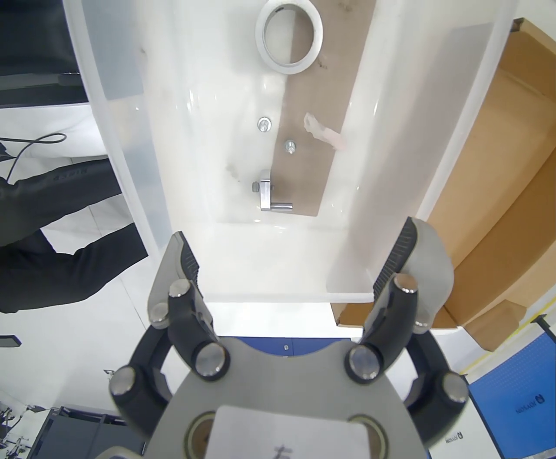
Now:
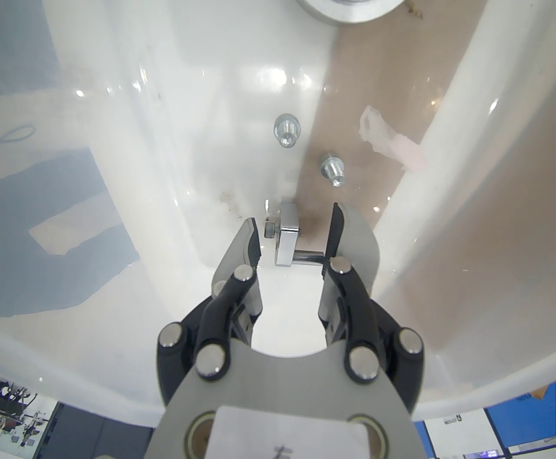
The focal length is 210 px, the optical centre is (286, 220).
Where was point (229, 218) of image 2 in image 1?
[231, 182]
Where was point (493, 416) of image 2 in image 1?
[491, 426]
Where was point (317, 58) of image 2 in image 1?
[278, 89]
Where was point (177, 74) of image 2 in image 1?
[209, 96]
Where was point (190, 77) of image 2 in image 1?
[215, 98]
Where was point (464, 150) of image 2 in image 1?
[367, 137]
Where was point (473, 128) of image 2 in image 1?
[368, 123]
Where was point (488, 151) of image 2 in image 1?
[382, 137]
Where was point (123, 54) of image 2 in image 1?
[182, 85]
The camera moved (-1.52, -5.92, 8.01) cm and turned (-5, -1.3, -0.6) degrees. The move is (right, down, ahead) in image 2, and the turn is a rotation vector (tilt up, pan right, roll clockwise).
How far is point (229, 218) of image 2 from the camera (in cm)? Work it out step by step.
In image 1: (231, 182)
Lens distortion: small
Corrected for the turn = (231, 182) rotated by (5, 1.3, 0.6) degrees = (236, 162)
Disparity in y = 162 - 218 = -56 px
Pixels from centre = 162 - 220 = -58 px
Depth = (focal length * move down - pixels from centre * move ahead) / disparity = (210 * (-5.92) - (-58) * 8.01) / (-56) = (-1243.2 - (-464.58)) / (-56) = -778.62 / (-56) = 13.9 cm
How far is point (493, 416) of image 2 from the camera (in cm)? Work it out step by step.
In image 1: (491, 426)
Lens distortion: too large to triangulate
Depth ~ 232.4 cm
